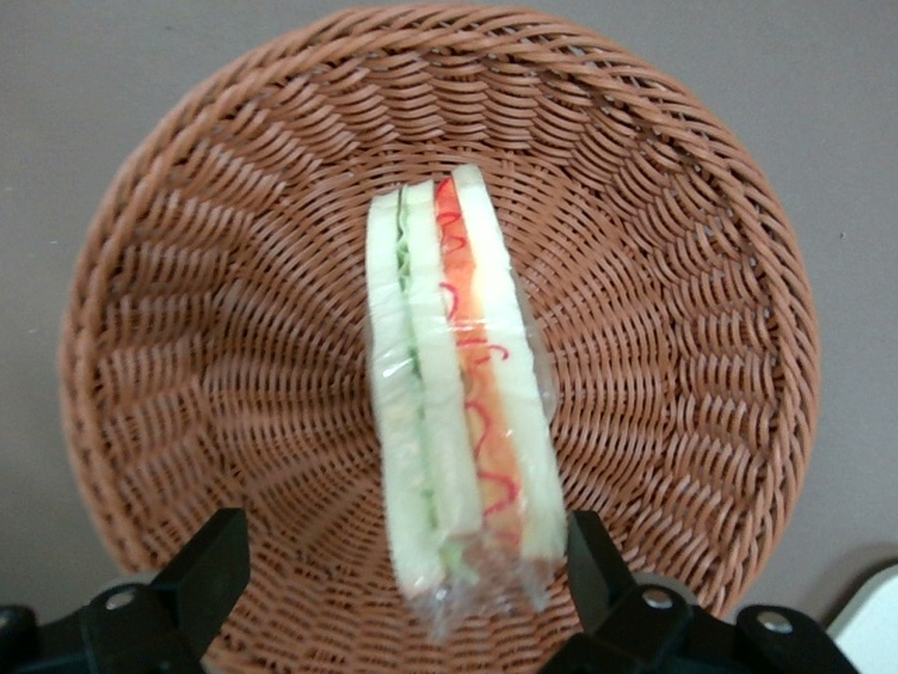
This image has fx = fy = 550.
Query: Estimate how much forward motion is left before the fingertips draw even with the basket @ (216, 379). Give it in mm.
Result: 93
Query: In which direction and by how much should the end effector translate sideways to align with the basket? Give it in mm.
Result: left: 97
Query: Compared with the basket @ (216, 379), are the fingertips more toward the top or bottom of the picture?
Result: bottom
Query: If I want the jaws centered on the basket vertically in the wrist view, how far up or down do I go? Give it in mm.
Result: up: 21
